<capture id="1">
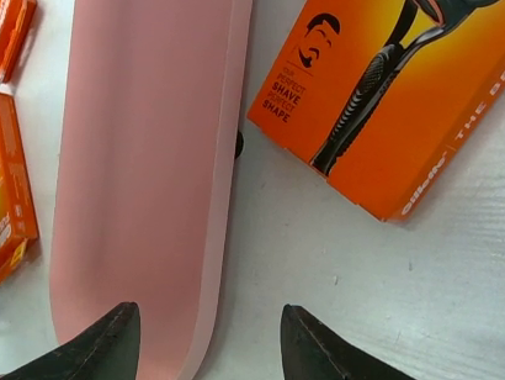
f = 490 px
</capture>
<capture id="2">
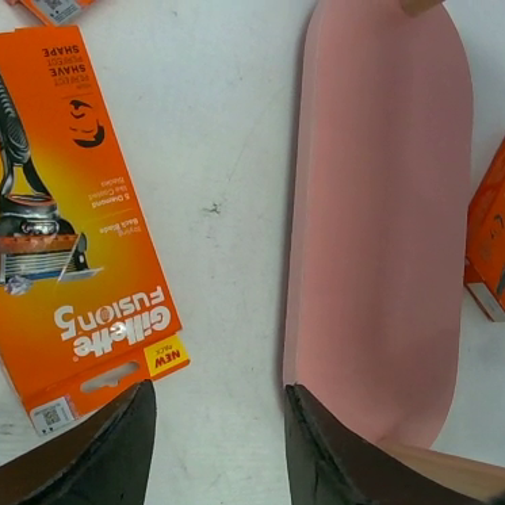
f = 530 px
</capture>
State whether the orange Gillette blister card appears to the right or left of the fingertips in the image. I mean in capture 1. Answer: left
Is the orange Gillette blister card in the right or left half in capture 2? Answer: left
